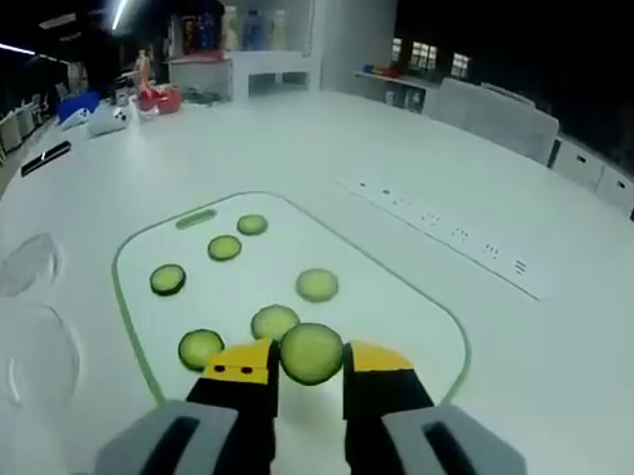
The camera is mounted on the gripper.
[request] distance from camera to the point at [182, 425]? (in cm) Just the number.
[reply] 5
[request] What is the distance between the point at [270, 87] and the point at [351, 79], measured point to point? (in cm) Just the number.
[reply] 188
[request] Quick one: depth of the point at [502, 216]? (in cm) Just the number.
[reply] 33
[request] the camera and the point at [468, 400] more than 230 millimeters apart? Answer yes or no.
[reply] no
